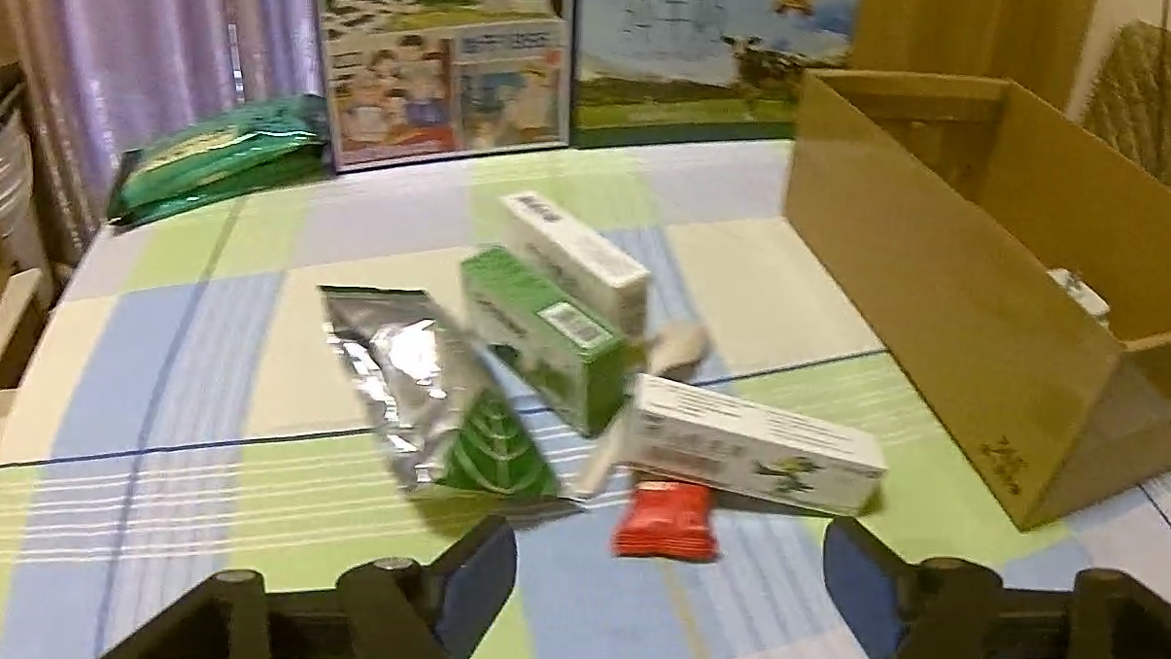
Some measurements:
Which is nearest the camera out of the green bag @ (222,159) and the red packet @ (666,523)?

red packet

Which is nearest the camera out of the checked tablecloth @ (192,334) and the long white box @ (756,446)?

long white box

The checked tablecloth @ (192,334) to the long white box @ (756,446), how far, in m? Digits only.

0.380

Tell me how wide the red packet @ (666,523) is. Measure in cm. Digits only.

4.1

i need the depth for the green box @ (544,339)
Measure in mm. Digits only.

374

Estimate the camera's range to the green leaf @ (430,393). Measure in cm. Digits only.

34.8

